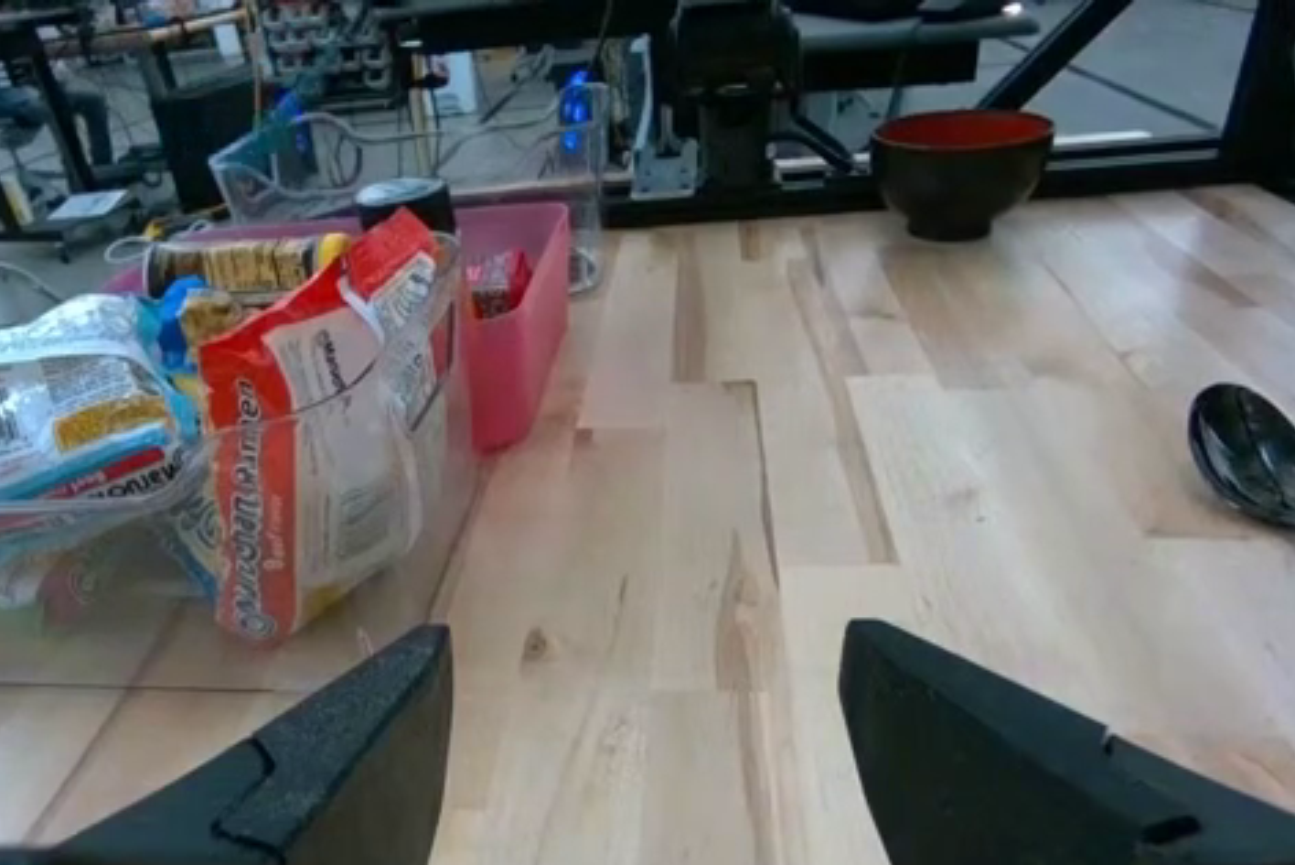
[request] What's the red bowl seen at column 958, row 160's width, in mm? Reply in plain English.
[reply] The width across the red bowl seen at column 958, row 160 works out to 99 mm.
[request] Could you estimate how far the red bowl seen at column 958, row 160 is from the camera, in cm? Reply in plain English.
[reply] The depth of the red bowl seen at column 958, row 160 is 55.5 cm.
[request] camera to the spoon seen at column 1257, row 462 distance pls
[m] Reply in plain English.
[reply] The spoon seen at column 1257, row 462 is at a depth of 0.320 m.
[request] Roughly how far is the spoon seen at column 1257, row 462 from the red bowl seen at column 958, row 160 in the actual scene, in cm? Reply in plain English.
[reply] The real-world distance between the spoon seen at column 1257, row 462 and the red bowl seen at column 958, row 160 is approximately 30.9 cm.
